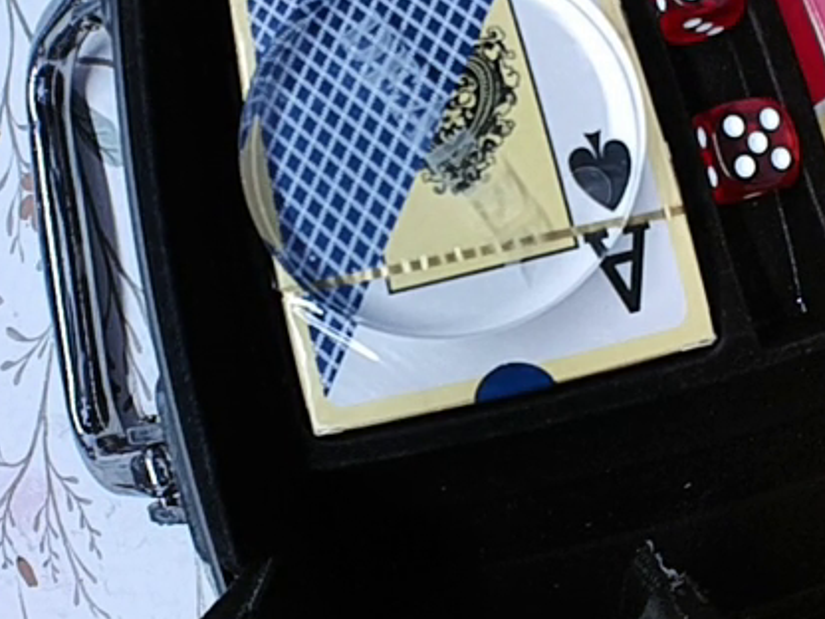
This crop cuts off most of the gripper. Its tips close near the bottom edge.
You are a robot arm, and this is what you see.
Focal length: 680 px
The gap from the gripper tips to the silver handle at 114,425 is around 8.1 centimeters.
